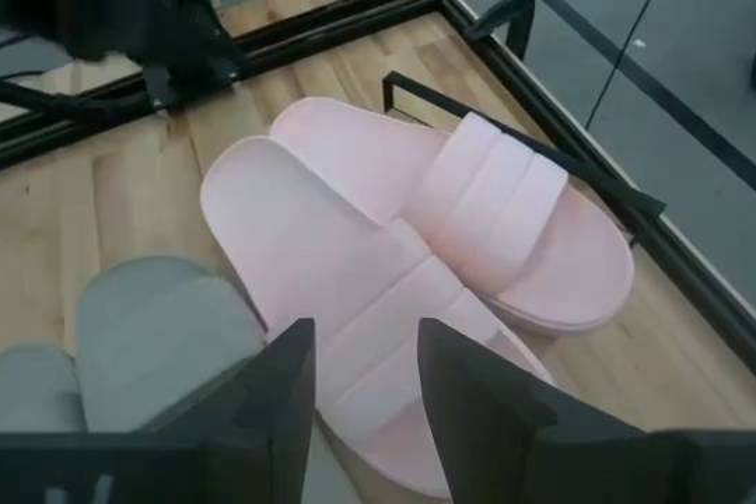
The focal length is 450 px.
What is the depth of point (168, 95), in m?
0.610
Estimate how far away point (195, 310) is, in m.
0.256
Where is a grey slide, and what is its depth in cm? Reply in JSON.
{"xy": [170, 328], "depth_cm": 24.5}
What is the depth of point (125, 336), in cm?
24.8
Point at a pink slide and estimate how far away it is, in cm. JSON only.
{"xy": [524, 238], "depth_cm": 23.6}
